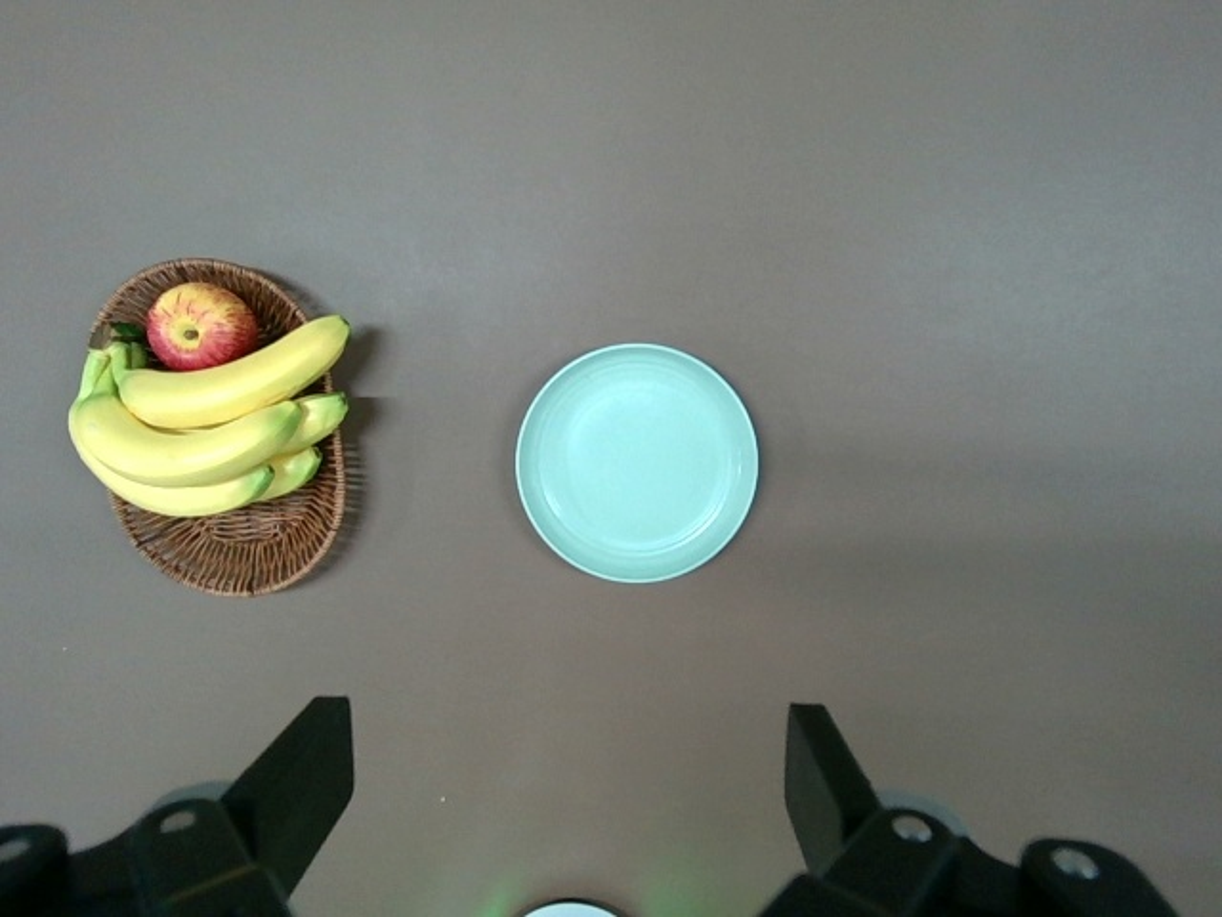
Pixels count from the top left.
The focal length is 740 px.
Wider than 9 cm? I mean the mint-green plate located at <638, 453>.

yes

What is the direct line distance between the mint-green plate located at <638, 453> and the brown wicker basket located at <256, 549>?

about 34.5 cm

